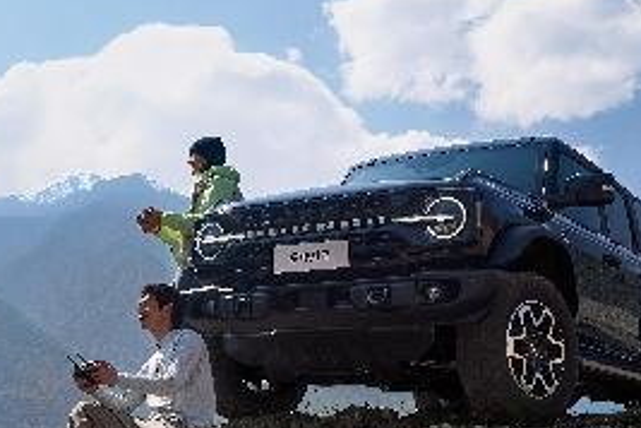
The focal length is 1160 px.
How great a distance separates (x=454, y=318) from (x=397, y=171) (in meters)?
2.15

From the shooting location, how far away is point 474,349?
6.62 metres

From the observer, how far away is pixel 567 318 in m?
7.11

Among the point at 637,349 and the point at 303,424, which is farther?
the point at 637,349

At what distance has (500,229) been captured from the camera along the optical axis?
23.0ft

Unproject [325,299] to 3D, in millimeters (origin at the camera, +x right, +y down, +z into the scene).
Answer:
(26, 497, 6719)

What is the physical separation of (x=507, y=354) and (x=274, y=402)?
213cm

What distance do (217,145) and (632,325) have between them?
3601mm

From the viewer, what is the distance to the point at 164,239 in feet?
30.6

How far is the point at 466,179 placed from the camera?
703 centimetres

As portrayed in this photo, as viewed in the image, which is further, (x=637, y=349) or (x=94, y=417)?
(x=637, y=349)

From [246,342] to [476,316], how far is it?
5.23 feet

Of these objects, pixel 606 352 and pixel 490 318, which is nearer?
pixel 490 318

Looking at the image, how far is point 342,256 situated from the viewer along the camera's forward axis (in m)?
6.90

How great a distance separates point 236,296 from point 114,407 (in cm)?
103

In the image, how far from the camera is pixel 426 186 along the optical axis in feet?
22.7

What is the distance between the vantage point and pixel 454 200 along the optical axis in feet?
22.5

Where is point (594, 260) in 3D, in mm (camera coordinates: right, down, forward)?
(1930, 341, 8351)

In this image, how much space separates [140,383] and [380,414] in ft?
5.95

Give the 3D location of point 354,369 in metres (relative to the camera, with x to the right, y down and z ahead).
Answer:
(0.21, 0.96, 7.12)

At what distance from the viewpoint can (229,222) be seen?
751 cm
